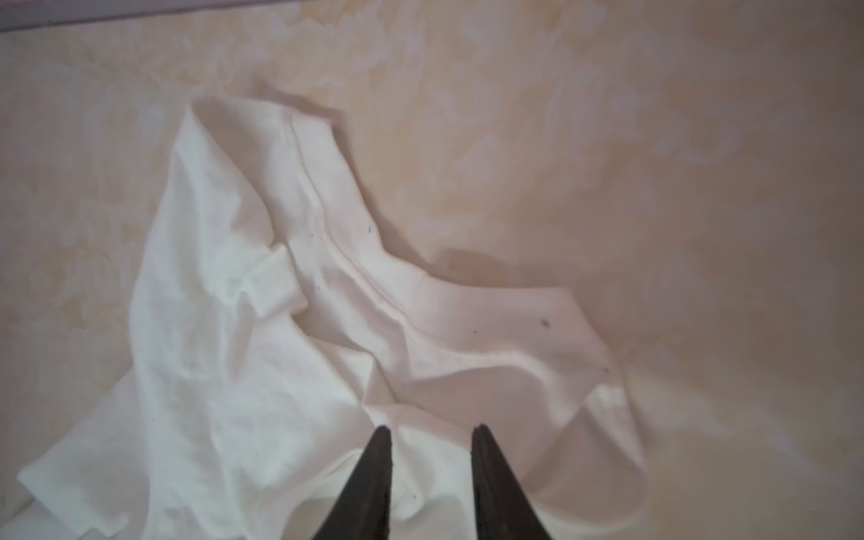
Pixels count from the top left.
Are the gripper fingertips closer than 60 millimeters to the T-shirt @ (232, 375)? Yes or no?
No
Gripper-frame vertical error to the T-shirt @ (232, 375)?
36 millimeters down
